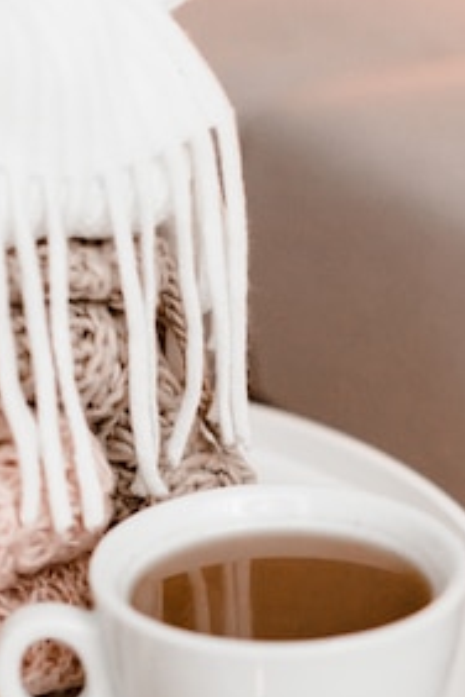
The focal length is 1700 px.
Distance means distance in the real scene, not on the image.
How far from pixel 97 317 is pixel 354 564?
104mm

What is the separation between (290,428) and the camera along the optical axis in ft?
2.03

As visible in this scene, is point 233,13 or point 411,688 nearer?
point 411,688

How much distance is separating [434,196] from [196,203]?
298mm

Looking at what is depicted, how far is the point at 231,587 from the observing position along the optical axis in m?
0.44

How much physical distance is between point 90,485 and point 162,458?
0.05 m

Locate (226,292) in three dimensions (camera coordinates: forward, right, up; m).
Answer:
(0.52, 0.00, 0.02)

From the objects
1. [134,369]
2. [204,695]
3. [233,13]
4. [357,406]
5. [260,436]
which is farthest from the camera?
[233,13]

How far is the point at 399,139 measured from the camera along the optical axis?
2.73 feet

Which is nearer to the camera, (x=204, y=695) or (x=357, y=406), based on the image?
(x=204, y=695)

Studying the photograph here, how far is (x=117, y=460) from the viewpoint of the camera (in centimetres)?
50

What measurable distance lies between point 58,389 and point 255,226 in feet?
1.39

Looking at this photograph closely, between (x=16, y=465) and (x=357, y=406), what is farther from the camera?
(x=357, y=406)

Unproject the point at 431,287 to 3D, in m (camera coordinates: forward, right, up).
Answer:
(0.79, 0.09, 0.03)

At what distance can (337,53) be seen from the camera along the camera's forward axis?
95 cm

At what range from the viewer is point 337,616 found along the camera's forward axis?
1.41 feet

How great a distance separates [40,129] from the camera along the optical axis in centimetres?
46

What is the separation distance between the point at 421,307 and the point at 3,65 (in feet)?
1.26

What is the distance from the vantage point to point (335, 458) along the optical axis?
0.60m

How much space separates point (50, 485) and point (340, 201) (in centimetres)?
41

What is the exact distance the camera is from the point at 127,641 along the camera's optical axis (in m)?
0.40

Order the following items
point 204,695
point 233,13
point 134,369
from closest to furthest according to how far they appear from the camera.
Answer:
point 204,695
point 134,369
point 233,13

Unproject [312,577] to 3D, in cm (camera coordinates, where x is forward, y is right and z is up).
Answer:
(44, 2, -6)
